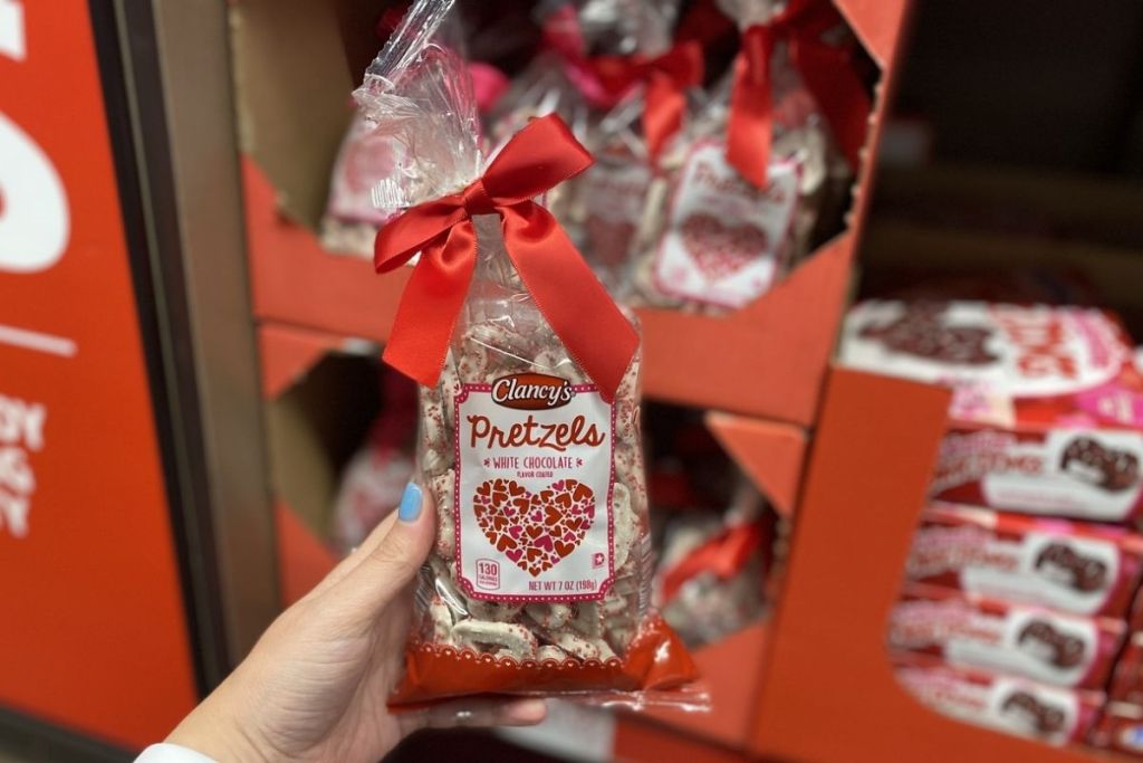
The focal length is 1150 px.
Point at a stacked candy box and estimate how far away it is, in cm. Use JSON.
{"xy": [1006, 637], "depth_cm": 71.5}
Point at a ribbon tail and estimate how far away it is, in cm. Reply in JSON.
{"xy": [569, 295], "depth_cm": 51.8}
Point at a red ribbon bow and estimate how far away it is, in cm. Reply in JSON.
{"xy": [525, 251], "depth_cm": 51.2}
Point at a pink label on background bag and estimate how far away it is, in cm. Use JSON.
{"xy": [724, 230], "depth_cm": 68.2}
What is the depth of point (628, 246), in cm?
72.5
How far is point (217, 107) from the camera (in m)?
0.687
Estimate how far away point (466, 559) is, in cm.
55.8
